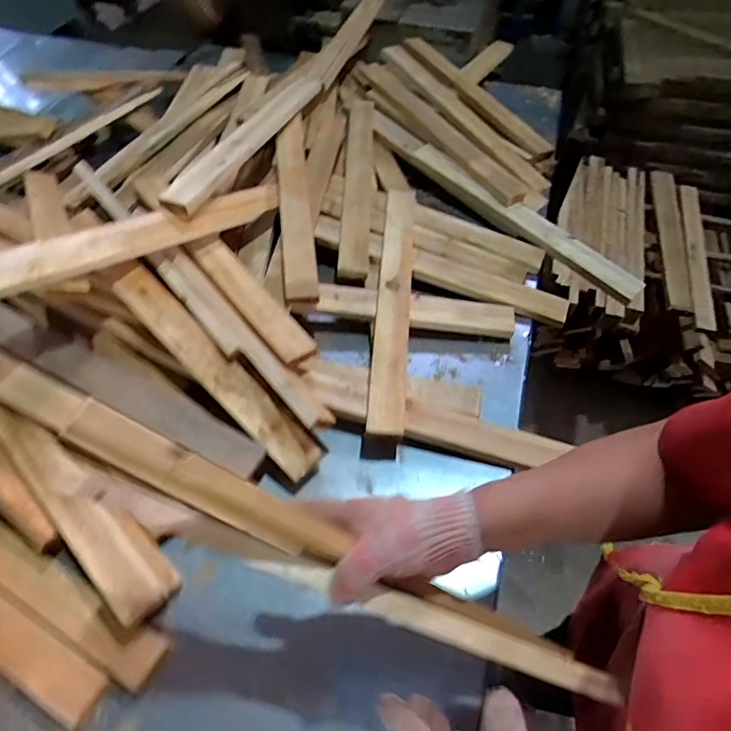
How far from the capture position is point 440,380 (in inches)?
31.02

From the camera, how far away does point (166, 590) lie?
57.3cm

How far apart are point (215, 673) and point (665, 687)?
45.0cm

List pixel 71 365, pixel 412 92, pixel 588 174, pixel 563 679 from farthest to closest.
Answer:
pixel 588 174 → pixel 412 92 → pixel 71 365 → pixel 563 679

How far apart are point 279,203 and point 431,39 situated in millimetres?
811

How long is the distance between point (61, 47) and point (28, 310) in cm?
145.4

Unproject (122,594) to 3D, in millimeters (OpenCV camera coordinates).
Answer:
(-269, 254, 552)

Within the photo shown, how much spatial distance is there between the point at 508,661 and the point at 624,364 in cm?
121.6

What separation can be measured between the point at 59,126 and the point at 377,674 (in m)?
1.215

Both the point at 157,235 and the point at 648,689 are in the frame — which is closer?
the point at 648,689

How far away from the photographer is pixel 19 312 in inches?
29.52

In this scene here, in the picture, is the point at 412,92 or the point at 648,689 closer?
the point at 648,689

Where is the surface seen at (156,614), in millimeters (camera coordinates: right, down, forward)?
(-241, 286, 573)

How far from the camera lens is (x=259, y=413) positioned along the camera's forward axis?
2.170 ft

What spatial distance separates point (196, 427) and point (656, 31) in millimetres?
1883

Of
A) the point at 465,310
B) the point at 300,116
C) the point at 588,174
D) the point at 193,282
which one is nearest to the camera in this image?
the point at 193,282

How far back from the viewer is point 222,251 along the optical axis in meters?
0.807

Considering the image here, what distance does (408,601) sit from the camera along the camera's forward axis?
0.400m

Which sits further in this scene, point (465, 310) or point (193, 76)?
point (193, 76)

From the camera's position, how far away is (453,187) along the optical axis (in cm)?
103.1

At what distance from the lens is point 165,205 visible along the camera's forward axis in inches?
30.52

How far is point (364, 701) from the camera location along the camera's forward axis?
528 mm

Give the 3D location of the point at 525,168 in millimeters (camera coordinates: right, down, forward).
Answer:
(344, -424, 1072)
